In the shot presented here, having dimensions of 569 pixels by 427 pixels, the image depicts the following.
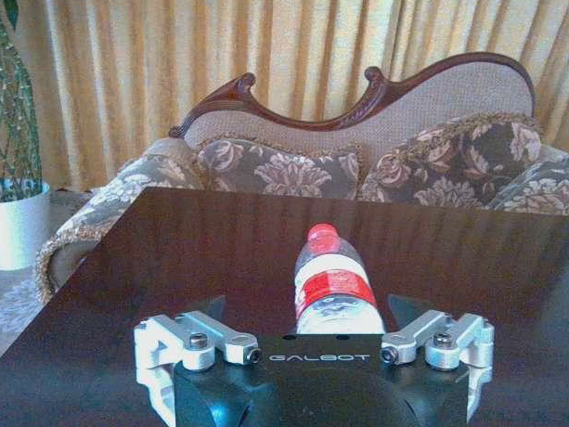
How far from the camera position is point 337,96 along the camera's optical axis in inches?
85.11

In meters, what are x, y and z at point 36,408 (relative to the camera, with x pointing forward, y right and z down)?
(0.243, -0.166, 0.131)

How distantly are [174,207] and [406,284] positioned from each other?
0.327m

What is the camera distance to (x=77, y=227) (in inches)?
34.39

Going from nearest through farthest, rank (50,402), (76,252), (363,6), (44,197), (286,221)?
(50,402), (286,221), (76,252), (44,197), (363,6)

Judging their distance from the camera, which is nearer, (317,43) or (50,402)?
(50,402)

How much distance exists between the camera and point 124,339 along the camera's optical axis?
0.302 metres

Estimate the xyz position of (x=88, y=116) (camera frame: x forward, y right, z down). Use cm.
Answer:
(216.3, -115.5, -57.2)

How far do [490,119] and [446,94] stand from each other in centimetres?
25.0

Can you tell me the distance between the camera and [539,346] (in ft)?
1.093

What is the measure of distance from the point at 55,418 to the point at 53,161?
243.3 cm

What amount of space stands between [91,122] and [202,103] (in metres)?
0.942

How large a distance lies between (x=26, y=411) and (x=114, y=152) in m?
2.239

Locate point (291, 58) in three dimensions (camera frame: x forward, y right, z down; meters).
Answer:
(2.065, 0.042, -0.877)

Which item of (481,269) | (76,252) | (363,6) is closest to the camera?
(481,269)

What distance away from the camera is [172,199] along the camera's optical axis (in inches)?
21.54

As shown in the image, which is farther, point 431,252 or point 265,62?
point 265,62

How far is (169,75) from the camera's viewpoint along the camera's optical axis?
6.918 feet

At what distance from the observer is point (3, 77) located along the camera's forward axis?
57.03 inches

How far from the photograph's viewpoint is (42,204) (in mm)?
1670

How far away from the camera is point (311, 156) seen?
1.561 metres

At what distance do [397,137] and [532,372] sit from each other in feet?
4.798
